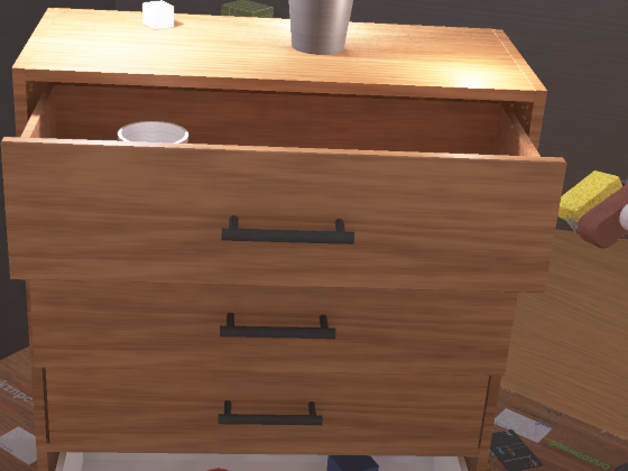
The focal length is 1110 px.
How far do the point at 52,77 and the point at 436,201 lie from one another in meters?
0.387

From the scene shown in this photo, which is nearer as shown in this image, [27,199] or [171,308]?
[27,199]

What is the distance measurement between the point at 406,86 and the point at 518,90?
0.366ft

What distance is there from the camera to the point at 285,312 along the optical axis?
111.1 centimetres

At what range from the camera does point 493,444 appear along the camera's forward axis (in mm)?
1557

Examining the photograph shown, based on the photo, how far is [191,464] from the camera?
1456 millimetres

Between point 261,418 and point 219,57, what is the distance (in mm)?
385

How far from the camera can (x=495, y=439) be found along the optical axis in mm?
1569

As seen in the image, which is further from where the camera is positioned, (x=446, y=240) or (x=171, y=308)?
(x=171, y=308)

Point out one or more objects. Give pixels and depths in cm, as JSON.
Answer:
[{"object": "cube", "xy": [158, 15], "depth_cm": 119.6}, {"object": "sponge", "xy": [588, 194], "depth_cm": 179.6}, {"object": "card", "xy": [513, 451], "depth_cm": 154.5}]

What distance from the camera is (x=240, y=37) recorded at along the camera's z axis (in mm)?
1197

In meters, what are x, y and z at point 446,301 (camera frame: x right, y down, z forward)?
(0.134, 0.066, 1.116)

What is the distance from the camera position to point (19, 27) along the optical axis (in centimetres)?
253.9

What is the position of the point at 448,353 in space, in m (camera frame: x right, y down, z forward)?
(0.138, 0.122, 1.144)

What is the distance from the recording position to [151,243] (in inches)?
38.52

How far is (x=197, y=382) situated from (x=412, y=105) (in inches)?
14.85

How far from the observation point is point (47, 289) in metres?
1.085
